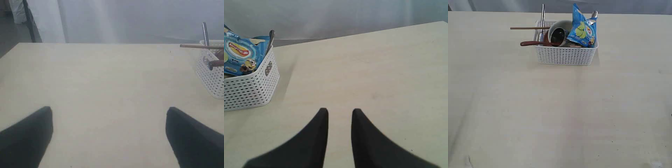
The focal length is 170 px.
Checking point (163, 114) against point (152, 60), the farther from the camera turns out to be point (152, 60).
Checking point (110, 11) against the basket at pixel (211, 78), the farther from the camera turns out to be point (110, 11).
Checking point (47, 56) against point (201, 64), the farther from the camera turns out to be point (47, 56).
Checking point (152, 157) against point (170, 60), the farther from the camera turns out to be point (170, 60).
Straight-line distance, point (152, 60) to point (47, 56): 36.7 centimetres.
